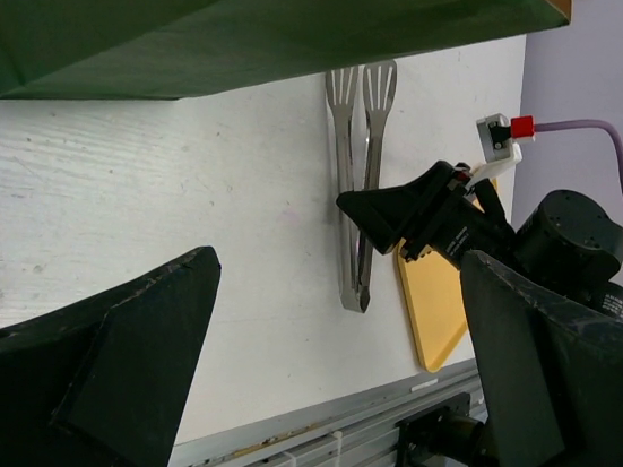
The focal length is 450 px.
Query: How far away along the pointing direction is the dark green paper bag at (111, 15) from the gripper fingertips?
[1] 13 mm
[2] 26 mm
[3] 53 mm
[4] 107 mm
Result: 3
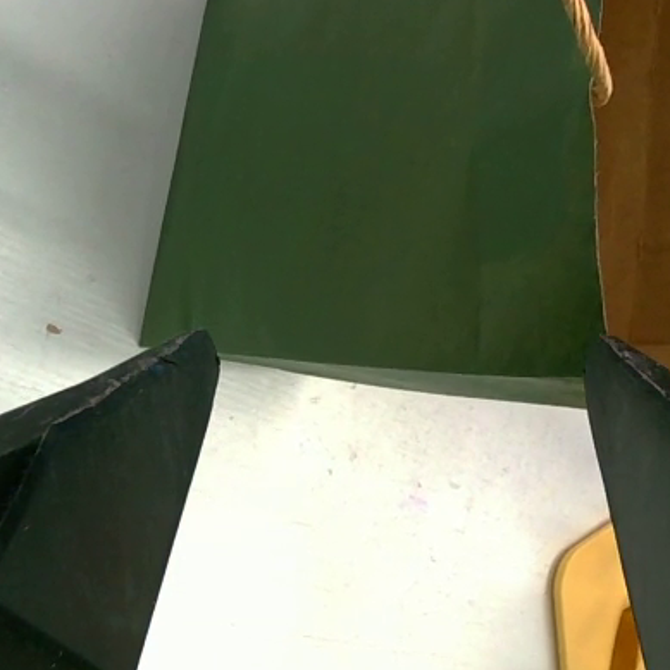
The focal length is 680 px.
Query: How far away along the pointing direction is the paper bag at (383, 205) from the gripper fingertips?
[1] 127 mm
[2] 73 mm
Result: 2
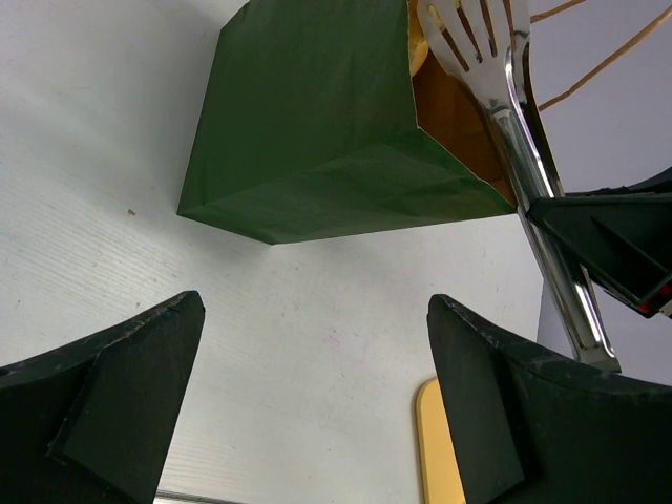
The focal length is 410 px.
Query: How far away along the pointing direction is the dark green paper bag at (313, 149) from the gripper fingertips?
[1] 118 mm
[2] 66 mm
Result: 1
